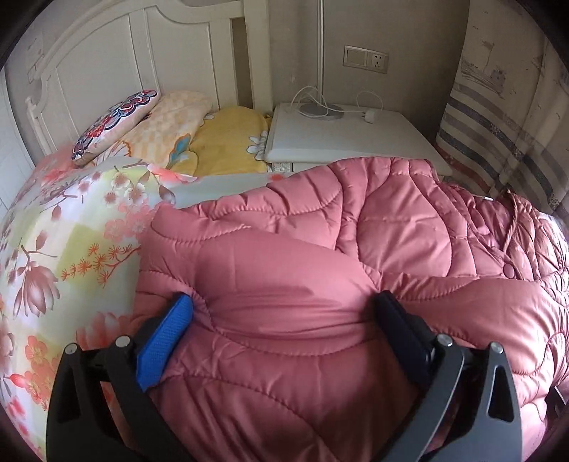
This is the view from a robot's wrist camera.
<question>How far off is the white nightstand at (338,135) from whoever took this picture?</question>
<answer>55.2 centimetres.</answer>
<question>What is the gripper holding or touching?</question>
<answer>The gripper's fingers are pressed into a puffy, quilted pink fabric item.</answer>
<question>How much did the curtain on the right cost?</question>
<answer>The photo can't tell the price.</answer>
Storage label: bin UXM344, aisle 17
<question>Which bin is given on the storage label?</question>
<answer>Bin UXM344</answer>
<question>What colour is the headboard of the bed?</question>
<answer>White or cream.</answer>
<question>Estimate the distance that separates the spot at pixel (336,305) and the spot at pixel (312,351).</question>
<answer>2.4 centimetres.</answer>
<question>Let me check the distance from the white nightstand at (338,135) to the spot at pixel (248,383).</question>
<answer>60.7 centimetres.</answer>
